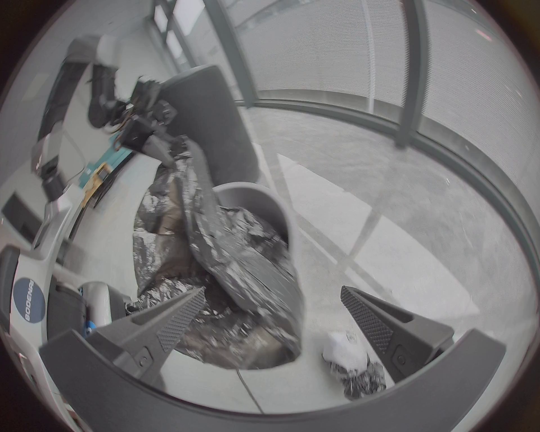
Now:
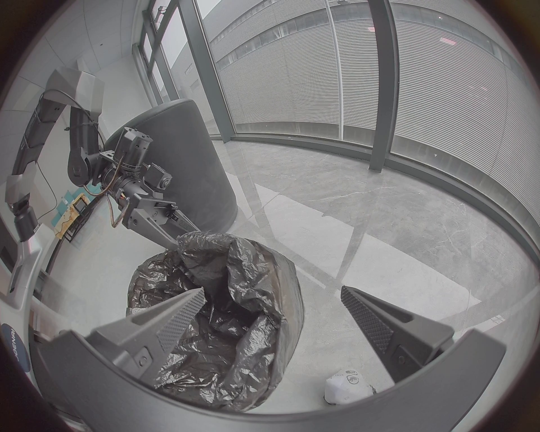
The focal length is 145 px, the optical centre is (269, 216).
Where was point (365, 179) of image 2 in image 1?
[389, 155]
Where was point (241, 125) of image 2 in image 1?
[264, 91]
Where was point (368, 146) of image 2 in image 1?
[395, 122]
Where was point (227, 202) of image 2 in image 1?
[250, 165]
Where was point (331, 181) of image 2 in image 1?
[353, 152]
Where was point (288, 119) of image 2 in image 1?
[314, 87]
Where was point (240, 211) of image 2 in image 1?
[262, 174]
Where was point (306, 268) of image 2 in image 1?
[321, 231]
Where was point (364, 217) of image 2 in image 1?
[382, 191]
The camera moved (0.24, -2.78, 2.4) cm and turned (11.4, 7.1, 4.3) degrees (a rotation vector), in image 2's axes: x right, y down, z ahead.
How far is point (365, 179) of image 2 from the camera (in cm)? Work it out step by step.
Same point in image 1: (389, 155)
Lens distortion: too large to triangulate
Depth by eye ≈ 53.8 cm
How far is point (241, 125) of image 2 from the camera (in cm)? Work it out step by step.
Same point in image 1: (264, 91)
Lens distortion: too large to triangulate
Depth by eye ≈ 125.4 cm
